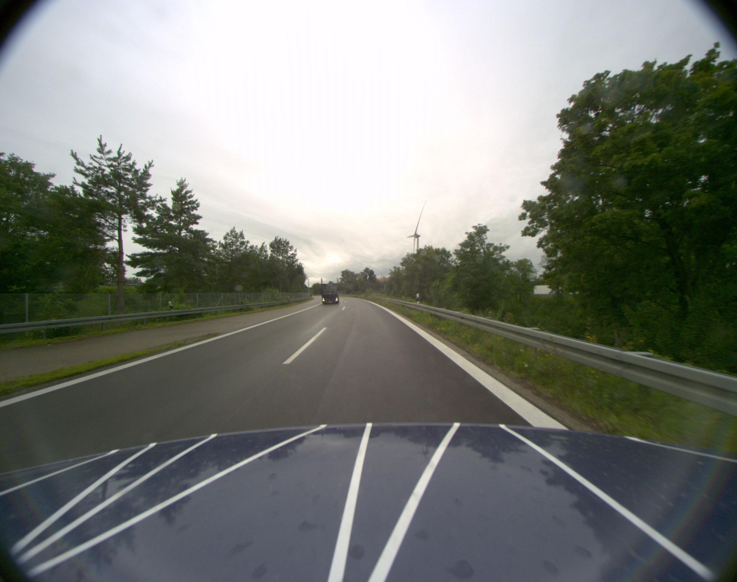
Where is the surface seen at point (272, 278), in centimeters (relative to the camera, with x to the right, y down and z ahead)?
(-1740, -279, 4629)

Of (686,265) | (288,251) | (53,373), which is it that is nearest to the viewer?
(53,373)

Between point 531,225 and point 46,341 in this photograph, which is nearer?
point 46,341

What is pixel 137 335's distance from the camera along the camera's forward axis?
11835mm

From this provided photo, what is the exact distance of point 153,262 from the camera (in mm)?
19792

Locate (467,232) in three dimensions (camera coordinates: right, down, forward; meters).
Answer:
(11.48, -7.32, 30.64)

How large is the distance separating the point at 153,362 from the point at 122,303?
13.4 meters

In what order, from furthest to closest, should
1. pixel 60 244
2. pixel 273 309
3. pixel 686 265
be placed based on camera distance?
pixel 273 309
pixel 60 244
pixel 686 265

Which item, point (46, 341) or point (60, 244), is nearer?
point (46, 341)

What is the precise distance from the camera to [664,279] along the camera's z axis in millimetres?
7389

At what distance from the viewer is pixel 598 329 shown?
27588mm

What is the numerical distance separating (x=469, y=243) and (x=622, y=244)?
22850 mm

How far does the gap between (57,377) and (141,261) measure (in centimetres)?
1933

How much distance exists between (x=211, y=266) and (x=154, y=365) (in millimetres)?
20598

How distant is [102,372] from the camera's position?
6.24m

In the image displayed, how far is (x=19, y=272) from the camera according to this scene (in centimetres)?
1764

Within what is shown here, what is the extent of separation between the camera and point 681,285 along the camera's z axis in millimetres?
7556

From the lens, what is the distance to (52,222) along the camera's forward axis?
44.4 feet

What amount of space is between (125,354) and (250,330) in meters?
4.93

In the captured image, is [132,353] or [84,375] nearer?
[84,375]

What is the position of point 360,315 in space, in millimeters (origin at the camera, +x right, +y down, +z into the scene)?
(-639, 1475, 17584)

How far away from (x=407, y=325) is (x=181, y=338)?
983 cm

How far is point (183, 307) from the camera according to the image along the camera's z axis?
54.2 feet
